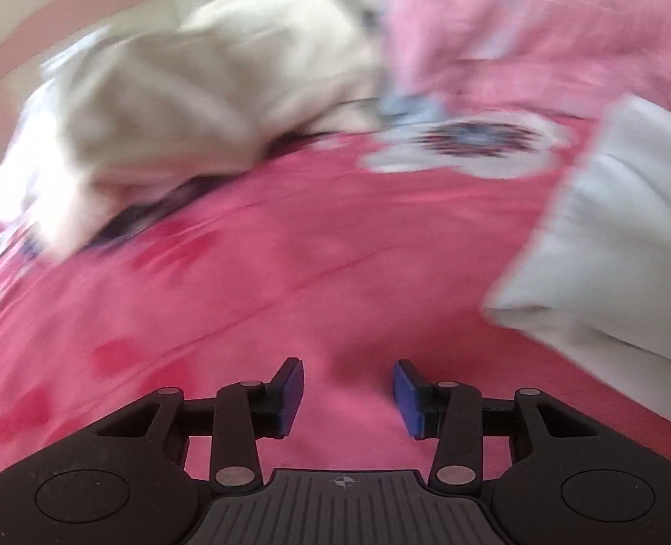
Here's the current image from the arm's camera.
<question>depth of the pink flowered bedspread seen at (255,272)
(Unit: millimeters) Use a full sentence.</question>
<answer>Along the camera's viewing axis, the pink flowered bedspread seen at (255,272) is 237 millimeters out.</answer>
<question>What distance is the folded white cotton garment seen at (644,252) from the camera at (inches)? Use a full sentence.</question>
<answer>From where the picture was taken, the folded white cotton garment seen at (644,252) is about 5.7 inches away.</answer>
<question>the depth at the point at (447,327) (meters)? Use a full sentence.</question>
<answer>The estimated depth of the point at (447,327) from the camera is 0.165 meters.</answer>
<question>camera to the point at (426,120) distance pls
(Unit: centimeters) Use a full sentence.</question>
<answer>Relative to the camera, the point at (426,120) sits at a depth of 40.9 centimeters.</answer>
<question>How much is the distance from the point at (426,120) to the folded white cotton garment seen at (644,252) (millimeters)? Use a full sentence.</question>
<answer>The distance from the point at (426,120) to the folded white cotton garment seen at (644,252) is 317 millimeters.</answer>
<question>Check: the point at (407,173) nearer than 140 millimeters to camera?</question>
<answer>No</answer>
